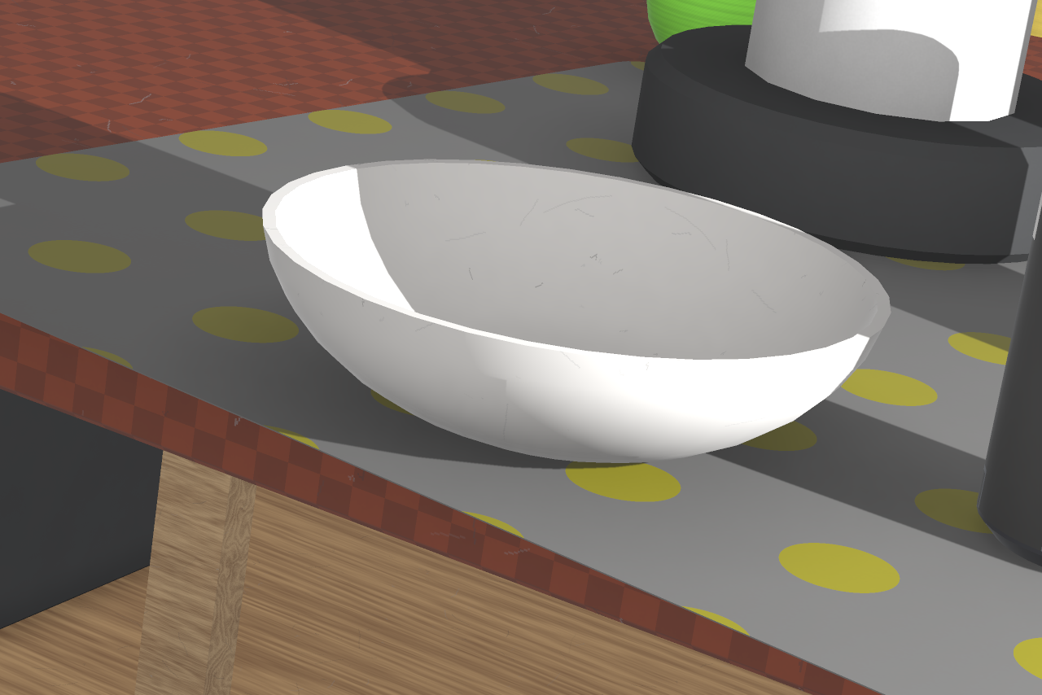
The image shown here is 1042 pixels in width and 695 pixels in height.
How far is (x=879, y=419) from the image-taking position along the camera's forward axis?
73.1cm

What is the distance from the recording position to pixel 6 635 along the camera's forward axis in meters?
2.416

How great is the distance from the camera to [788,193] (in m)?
0.864

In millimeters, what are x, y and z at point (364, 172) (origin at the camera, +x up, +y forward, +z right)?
(42, 732, -38)

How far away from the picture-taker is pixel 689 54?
91.8 centimetres

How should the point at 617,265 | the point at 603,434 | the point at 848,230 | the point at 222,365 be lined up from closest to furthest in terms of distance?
the point at 603,434
the point at 222,365
the point at 617,265
the point at 848,230

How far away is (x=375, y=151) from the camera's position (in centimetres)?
89.4

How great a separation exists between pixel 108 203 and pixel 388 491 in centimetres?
15.7

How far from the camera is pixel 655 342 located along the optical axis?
73.7 centimetres

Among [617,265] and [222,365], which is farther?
[617,265]

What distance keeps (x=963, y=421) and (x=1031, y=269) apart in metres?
0.097

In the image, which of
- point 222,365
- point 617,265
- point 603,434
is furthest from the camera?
point 617,265

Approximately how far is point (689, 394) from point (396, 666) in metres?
1.859

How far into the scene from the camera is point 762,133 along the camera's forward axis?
2.835 ft

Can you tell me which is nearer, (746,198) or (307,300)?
(307,300)

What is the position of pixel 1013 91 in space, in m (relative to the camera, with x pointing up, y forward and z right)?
(0.076, 0.902, 0.147)

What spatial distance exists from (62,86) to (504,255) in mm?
218

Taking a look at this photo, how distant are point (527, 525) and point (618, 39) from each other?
0.478m

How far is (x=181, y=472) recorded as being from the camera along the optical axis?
2176 mm

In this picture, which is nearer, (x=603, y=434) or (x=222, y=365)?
(x=603, y=434)

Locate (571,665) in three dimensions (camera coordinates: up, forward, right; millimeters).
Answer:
(-264, 2521, 42)

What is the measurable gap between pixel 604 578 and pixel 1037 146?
267 millimetres

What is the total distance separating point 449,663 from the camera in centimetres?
248.8
